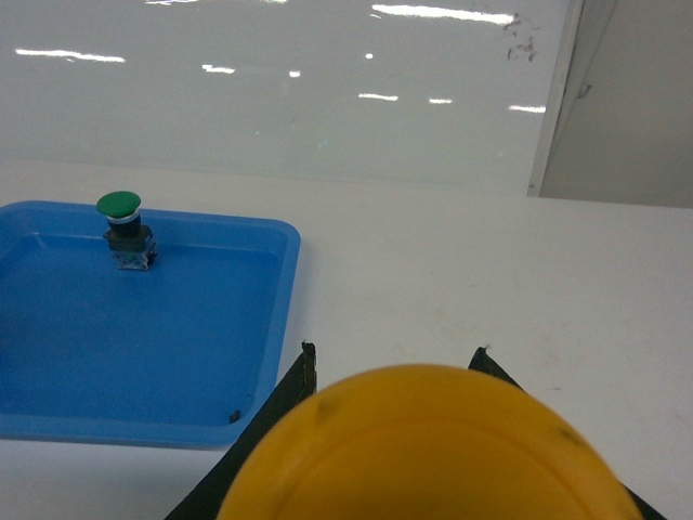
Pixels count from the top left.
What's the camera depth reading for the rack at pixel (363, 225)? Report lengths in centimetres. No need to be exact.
Not in the image
Compute the depth of the yellow button at pixel (433, 444) in camera coordinates. Report lengths in centimetres. No need to be exact.
7 centimetres
Which is nearest the camera out of the spot at pixel (485, 185) and the spot at pixel (441, 372)?
The spot at pixel (441, 372)
How far off is the spot at pixel (36, 183) from whoever took this picture? Report lengths in centimetres. No need to be exact.
56 centimetres
